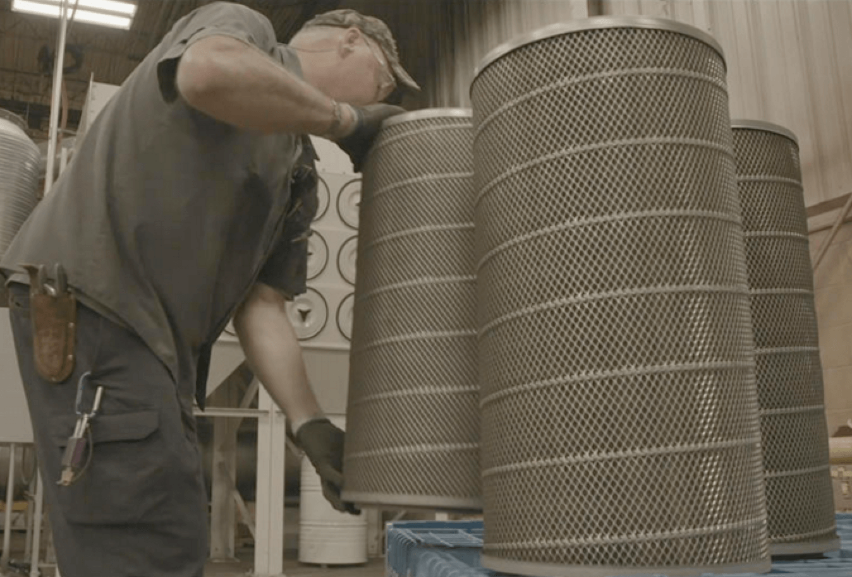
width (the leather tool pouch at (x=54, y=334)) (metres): 0.07
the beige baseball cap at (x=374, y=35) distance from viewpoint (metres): 2.14
